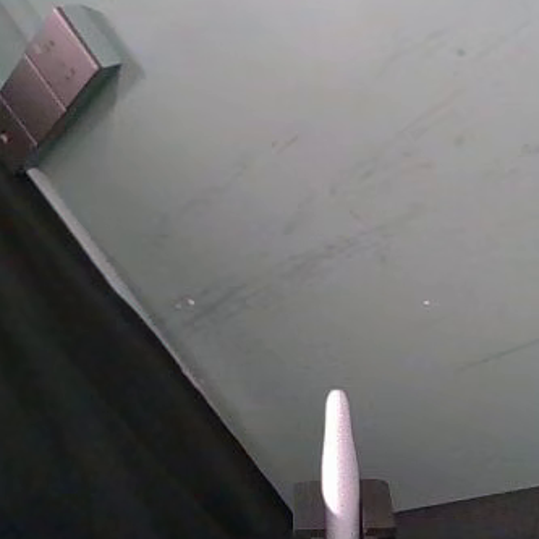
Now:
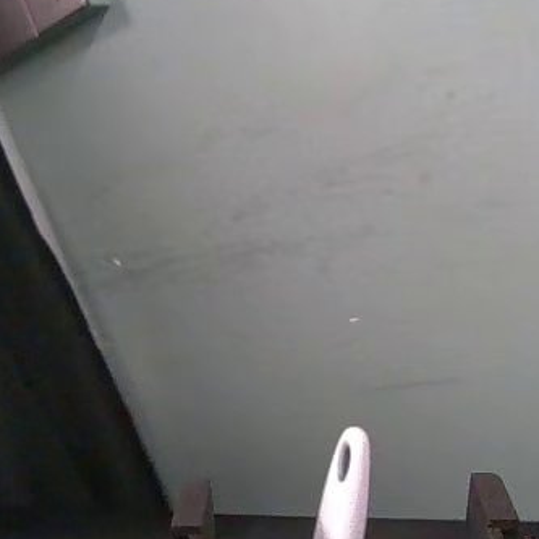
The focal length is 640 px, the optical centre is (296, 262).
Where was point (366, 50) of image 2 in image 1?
[367, 34]
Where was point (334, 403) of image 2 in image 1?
[436, 388]
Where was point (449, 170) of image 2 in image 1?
[481, 128]
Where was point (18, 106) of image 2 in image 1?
[69, 181]
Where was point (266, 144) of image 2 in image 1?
[297, 152]
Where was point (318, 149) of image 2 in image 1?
[347, 143]
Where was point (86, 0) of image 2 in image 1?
[98, 65]
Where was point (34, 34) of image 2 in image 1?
[63, 110]
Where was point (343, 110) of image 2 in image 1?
[361, 98]
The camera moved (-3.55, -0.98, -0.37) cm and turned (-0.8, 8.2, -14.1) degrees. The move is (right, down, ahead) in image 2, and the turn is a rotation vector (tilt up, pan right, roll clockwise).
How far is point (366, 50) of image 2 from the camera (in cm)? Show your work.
Same point in image 1: (367, 34)
Lens distortion: small
With the camera's turn undone = (367, 34) rotated by (0.8, -8.2, 14.1) degrees = (330, 40)
Parallax in x = 330 - 366 = -36 px
Pixels from centre = 330 - 296 = 34 px
Depth = (focal length * move right - pixels from centre * move ahead) / parallax = (640 * (-3.55) - 34 * (-0.37)) / (-36) = (-2272 - (-12.58)) / (-36) = -2259.42 / (-36) = 62.8 cm
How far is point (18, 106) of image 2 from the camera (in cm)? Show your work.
Same point in image 1: (69, 181)
Lens distortion: small
With the camera's turn undone = (69, 181) rotated by (0.8, -8.2, 14.1) degrees = (-10, 99)
Parallax in x = -10 - 18 = -28 px
Pixels from centre = -10 - 296 = -306 px
Depth = (focal length * move right - pixels from centre * move ahead) / parallax = (640 * (-3.55) - (-306) * (-0.37)) / (-28) = (-2272 - 113.22) / (-28) = -2385.22 / (-28) = 85.2 cm
